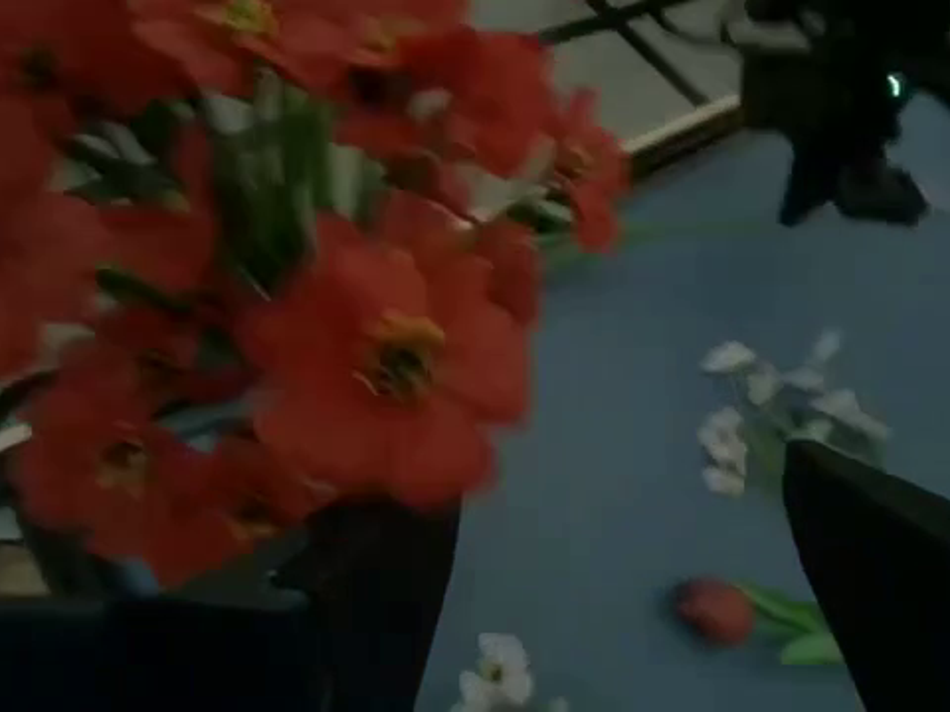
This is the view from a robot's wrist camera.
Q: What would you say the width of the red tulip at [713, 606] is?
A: Approximately 0.044 meters.
